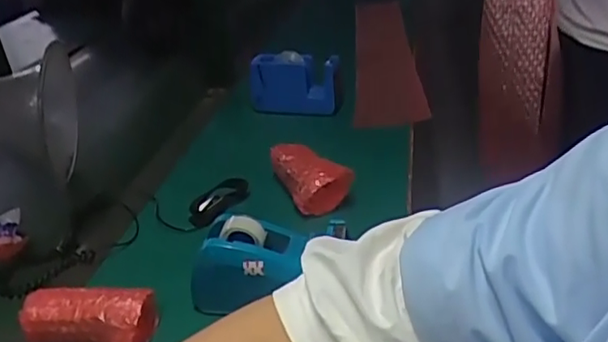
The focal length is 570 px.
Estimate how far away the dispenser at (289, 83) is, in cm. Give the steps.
Edges: (249, 87), (339, 87)
Physical span ≈ 13.6 cm
Apparent span = 339 - 249 = 90 px
Depth = focal length * physical span / apparent span = 570 * 13.6 / 90 = 86.1 cm
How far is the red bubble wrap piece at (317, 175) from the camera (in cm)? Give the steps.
Edges: (275, 174), (354, 174)
Physical span ≈ 9.0 cm
Apparent span = 354 - 275 = 79 px
Depth = focal length * physical span / apparent span = 570 * 9.0 / 79 = 64.9 cm
